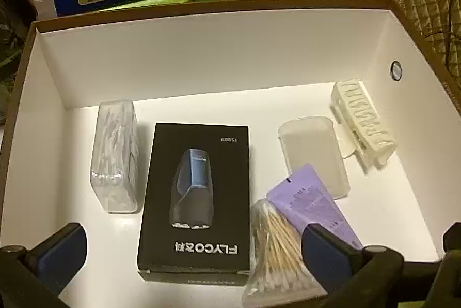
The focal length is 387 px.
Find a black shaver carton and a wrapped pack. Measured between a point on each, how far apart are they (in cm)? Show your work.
Black shaver carton: at (198, 205), depth ≈ 27.9 cm
Wrapped pack: at (115, 163), depth ≈ 29.0 cm
Gap in the image plane ≈ 6.9 cm
Depth gap = 29.0 - 27.9 = 1.1 cm
Straight-line distance = √(gap in the image plane² + depth gap²) = √(6.9² + 1.1²) = 7.0 cm
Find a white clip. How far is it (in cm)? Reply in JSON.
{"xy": [363, 121], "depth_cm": 33.0}
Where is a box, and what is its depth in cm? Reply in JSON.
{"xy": [383, 54], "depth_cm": 35.9}
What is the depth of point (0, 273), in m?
0.081
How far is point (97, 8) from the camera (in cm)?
33.7
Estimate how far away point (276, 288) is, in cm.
26.9
